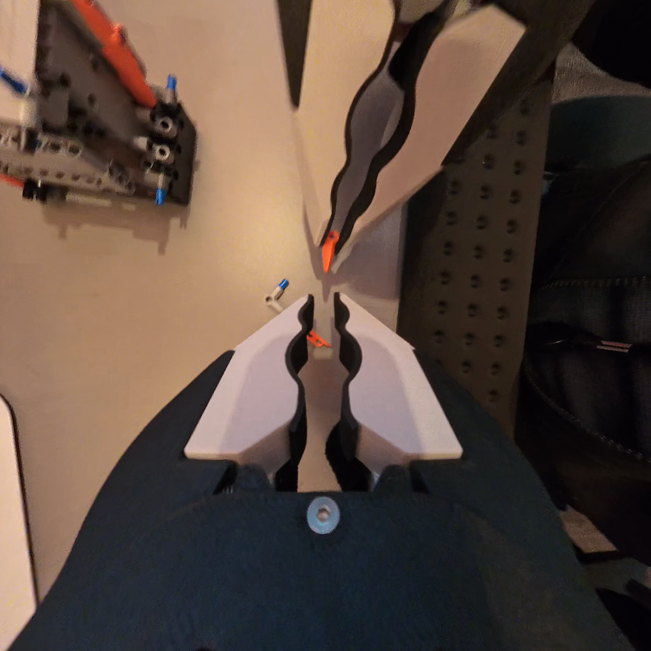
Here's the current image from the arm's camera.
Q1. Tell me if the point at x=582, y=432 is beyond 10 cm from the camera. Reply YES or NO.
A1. YES.

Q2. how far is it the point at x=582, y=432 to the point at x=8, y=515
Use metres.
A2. About 0.391 m.

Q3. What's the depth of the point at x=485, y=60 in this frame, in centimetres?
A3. About 8.8 cm.

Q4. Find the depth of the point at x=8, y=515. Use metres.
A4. About 0.194 m.

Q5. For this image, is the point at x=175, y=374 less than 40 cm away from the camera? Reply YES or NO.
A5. YES.

